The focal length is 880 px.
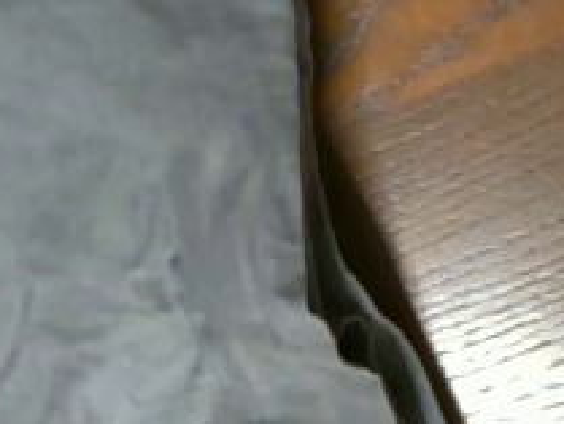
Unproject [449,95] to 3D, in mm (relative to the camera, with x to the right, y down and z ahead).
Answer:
(43, -30, 222)

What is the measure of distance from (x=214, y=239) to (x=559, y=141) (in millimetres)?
100

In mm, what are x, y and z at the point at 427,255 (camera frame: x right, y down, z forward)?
(40, 11, 235)

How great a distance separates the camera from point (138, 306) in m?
0.269

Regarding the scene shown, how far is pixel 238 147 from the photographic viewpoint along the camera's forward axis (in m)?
0.245

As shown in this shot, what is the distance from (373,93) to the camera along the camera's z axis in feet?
0.749

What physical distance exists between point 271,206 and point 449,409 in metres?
0.075

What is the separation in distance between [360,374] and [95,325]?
0.084 metres

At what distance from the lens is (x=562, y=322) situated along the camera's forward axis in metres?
0.228

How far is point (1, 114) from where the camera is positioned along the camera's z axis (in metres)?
0.267

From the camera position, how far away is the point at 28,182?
0.271 m

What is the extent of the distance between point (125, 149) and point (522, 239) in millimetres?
115

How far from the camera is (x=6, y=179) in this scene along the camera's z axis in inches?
10.74

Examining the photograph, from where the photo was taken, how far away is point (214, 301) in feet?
0.854

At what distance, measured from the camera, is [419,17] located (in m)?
0.219

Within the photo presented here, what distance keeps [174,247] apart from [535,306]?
0.341 feet

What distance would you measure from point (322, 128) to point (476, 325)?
67 mm

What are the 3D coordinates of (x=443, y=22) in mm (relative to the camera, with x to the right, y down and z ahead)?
(41, -48, 217)
